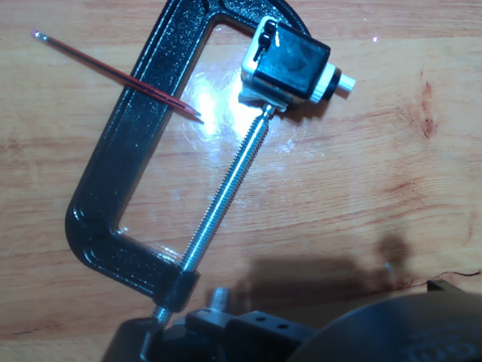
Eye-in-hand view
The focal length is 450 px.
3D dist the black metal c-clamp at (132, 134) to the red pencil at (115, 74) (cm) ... 5.6
